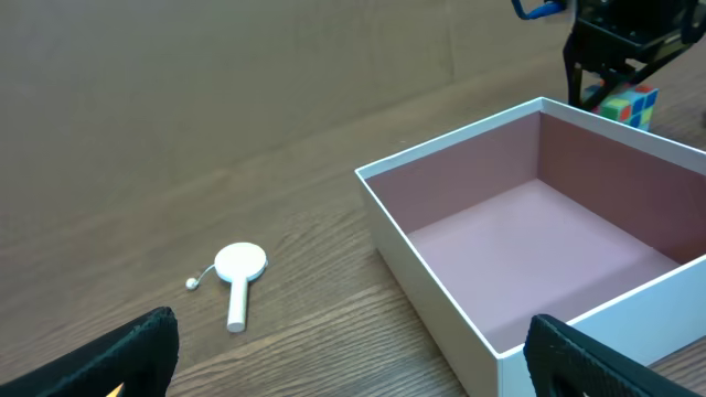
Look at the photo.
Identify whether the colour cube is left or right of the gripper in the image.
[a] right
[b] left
[a] right
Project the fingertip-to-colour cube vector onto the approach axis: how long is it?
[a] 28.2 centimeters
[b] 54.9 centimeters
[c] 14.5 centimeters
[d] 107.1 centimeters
[a] 28.2 centimeters
